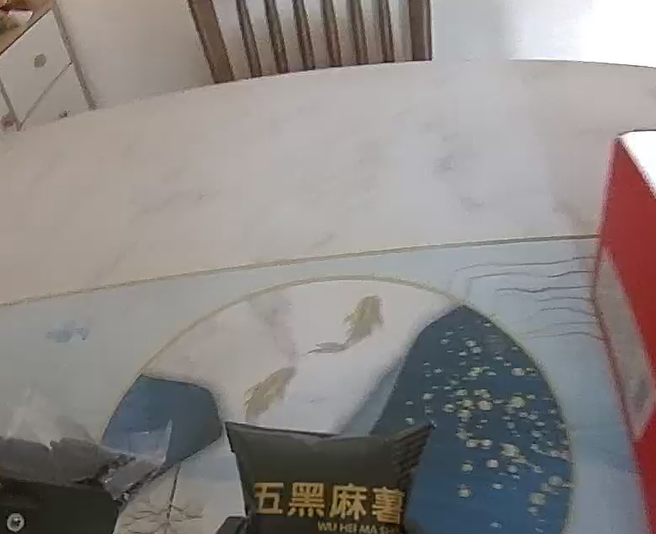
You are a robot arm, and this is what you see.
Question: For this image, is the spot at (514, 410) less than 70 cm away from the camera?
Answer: yes

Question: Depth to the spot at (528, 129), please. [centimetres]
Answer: Around 50 cm.

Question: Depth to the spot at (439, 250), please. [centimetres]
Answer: Roughly 40 cm from the viewpoint.

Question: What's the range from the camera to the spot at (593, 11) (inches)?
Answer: It's 46 in away.

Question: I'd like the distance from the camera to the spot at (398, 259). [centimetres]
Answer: Around 40 cm.

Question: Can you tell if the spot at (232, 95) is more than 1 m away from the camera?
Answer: no

